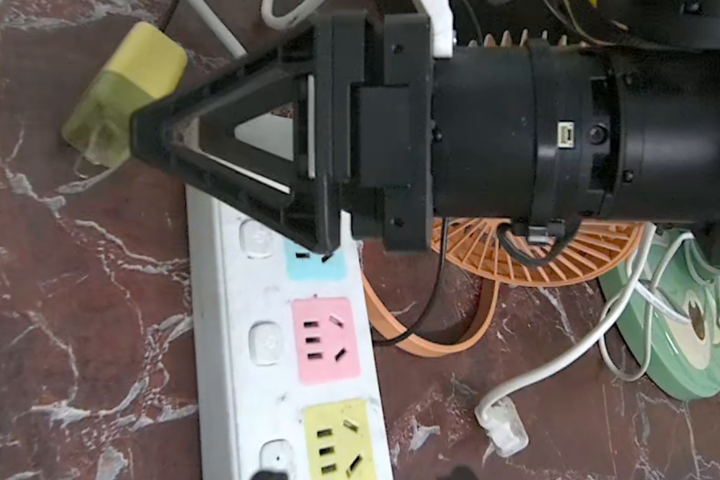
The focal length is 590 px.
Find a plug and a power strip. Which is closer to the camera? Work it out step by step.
Plug: pixel (499, 417), depth ≈ 32.6 cm
Power strip: pixel (288, 384), depth ≈ 24.4 cm
Compare the depths: 24.4 < 32.6
Answer: power strip
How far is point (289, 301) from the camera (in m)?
0.259
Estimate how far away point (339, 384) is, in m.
0.261
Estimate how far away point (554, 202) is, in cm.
18.8
